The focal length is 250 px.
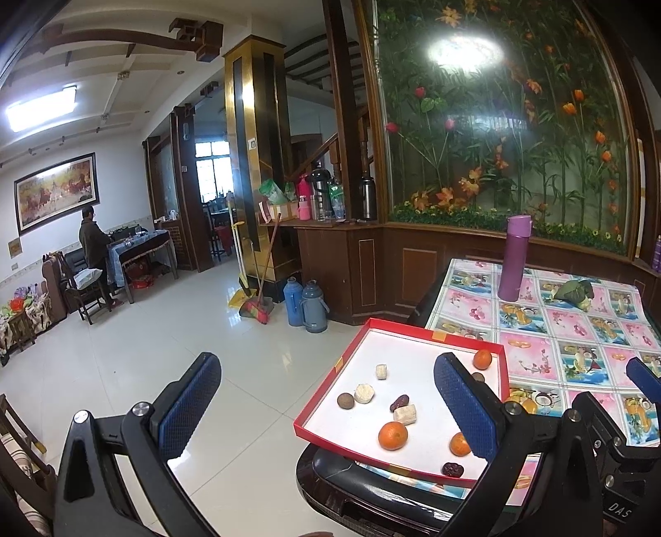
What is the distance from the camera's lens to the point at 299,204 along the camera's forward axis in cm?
188.9

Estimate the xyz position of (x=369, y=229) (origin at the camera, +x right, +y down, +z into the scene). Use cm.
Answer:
(27.4, -32.9, 163.7)

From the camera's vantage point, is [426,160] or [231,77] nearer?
[426,160]

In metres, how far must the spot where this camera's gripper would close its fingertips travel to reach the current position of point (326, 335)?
1.726

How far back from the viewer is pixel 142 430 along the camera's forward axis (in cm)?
5.1

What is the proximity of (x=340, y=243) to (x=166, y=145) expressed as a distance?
12.384 ft

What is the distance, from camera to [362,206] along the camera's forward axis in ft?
5.819

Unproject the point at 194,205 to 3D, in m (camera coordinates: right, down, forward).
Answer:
(-1.943, -1.074, 3.246)

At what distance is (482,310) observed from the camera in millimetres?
529

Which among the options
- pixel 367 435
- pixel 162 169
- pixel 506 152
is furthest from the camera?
pixel 162 169

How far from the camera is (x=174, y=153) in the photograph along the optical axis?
9.442 ft

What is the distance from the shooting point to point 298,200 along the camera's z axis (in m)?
1.961

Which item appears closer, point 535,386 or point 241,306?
point 535,386

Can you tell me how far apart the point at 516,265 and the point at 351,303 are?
4.462 ft

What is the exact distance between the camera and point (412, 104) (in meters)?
1.265

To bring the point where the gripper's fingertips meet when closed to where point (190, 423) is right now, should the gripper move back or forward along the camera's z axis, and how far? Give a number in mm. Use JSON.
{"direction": "back", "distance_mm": 56}

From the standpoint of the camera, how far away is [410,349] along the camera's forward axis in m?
0.423

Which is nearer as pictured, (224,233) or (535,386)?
(535,386)

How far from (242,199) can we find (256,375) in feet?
5.094

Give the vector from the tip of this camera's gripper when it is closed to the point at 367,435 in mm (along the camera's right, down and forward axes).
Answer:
(51, 161, 144)

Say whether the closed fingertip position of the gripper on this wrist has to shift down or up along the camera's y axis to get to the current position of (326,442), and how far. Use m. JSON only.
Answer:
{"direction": "down", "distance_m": 0.151}

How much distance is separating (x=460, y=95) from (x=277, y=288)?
2.109m

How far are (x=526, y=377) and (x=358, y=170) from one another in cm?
170.0

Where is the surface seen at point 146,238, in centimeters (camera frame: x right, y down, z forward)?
(-247.2, -56.7, 281.6)

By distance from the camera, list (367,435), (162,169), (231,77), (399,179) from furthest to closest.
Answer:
(162,169), (231,77), (399,179), (367,435)

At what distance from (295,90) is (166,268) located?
3.757 meters

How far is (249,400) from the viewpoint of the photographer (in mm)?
1275
